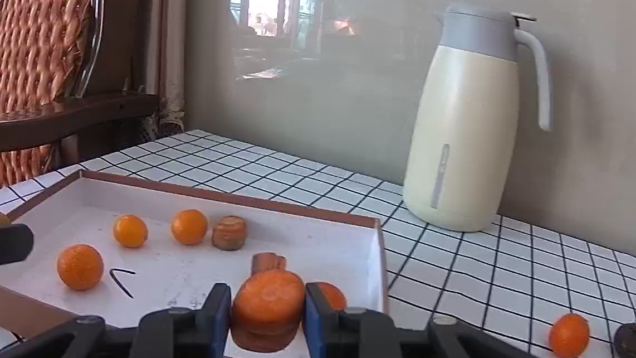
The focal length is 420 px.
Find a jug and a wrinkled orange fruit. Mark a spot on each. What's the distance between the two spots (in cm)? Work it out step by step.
Jug: pixel (466, 121), depth ≈ 43.9 cm
Wrinkled orange fruit: pixel (187, 225), depth ≈ 40.2 cm
Offset in the image plane ≈ 32.8 cm
Depth offset = 43.9 - 40.2 = 3.7 cm
Distance = sqrt(offset in the image plane^2 + depth offset^2) = sqrt(32.8^2 + 3.7^2) = 33.0 cm
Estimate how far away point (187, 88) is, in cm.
85.1
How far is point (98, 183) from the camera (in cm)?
44.9
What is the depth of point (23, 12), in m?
0.815
